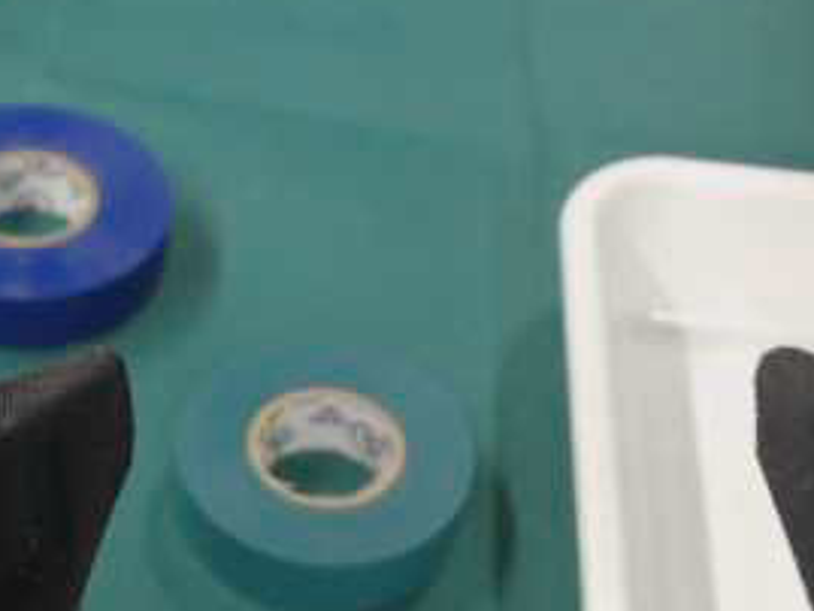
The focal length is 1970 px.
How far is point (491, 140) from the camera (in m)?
0.567
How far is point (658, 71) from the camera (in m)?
0.602
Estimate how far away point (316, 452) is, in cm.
47.2
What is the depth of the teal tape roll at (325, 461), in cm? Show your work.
True span: about 6.6 cm
Opposite edges: (183, 482), (470, 482)
Span in the image = 470 - 183 = 287 px
Distance = focal length * true span / span in the image = 1970 * 6.6 / 287 = 45.3 cm
